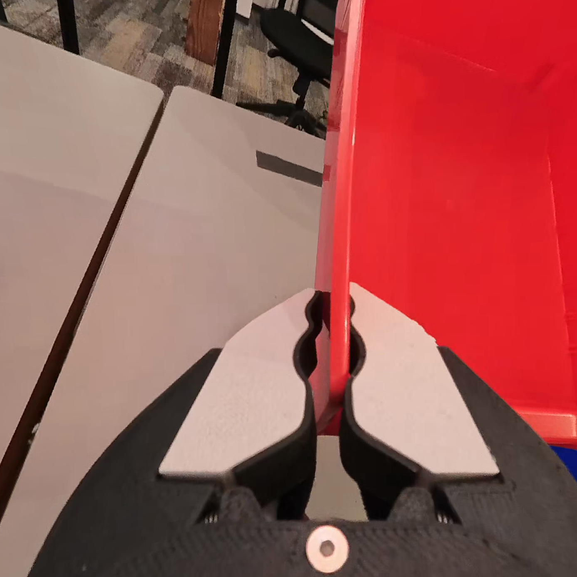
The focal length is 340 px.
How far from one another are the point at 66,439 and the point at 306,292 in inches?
8.78

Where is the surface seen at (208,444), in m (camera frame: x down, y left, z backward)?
(0.032, 0.016, -0.068)

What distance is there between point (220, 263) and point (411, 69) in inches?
10.04

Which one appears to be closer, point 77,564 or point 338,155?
point 77,564

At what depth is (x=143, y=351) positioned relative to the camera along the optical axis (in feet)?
0.982

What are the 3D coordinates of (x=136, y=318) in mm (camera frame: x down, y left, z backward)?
(29, 133, -318)

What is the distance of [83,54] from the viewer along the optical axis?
6.634 feet

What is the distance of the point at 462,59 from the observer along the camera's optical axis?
25.3 cm

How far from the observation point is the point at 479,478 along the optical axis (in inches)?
2.18

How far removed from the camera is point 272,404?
7.6cm

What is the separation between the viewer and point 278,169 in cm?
56.7

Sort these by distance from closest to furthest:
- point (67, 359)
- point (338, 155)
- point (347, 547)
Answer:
1. point (347, 547)
2. point (338, 155)
3. point (67, 359)

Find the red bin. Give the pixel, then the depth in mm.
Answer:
(492, 175), 231 mm

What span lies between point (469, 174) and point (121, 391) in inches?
11.95

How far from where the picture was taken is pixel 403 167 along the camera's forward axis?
0.727 ft

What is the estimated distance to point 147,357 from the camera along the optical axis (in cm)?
29.6

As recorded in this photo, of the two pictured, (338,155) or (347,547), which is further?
(338,155)

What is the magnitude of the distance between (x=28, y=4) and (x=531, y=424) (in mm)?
2970
